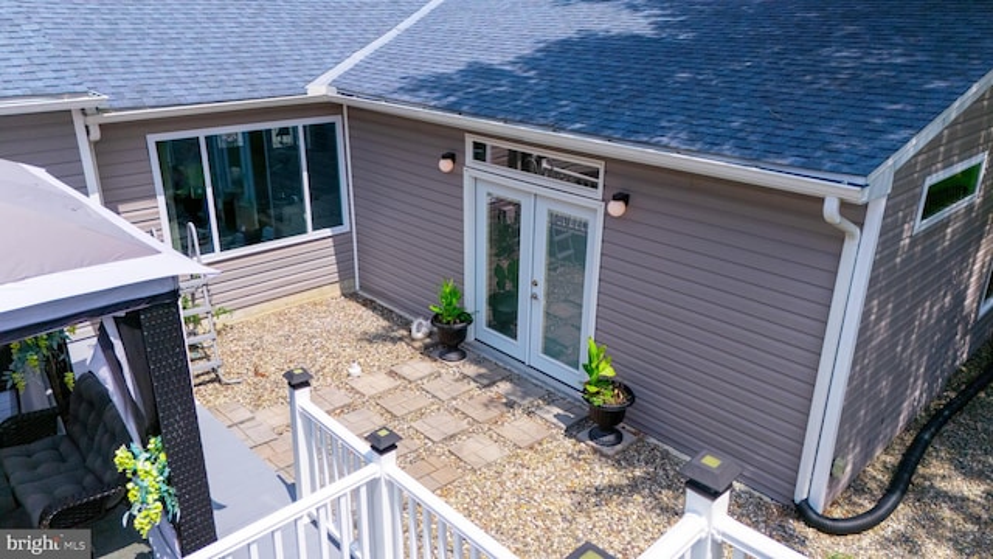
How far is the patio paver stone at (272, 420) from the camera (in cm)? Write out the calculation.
Edge pixels: (255, 418), (289, 418)
Physical size ≈ 32.8 cm
Size in the image = 289 - 255 = 34 px
Focal length ≈ 680 px
Depth = focal length × physical size / size in the image = 680 × 32.8 / 34 = 656.0 cm
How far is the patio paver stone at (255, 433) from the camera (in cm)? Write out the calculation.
Edge pixels: (233, 427), (278, 436)
Physical size ≈ 40.9 cm
Size in the image = √((278 - 233)² + (436 - 427)²) = 46 px
Depth = focal length × physical size / size in the image = 680 × 40.9 / 46 = 604.6 cm
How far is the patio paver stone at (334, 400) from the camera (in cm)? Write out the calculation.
Edge pixels: (313, 399), (352, 399)
Physical size ≈ 38.3 cm
Size in the image = 352 - 313 = 39 px
Depth = focal length × physical size / size in the image = 680 × 38.3 / 39 = 667.8 cm
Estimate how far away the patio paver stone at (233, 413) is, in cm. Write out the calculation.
Edge pixels: (214, 413), (252, 413)
Physical size ≈ 35.8 cm
Size in the image = 252 - 214 = 38 px
Depth = focal length × physical size / size in the image = 680 × 35.8 / 38 = 640.6 cm
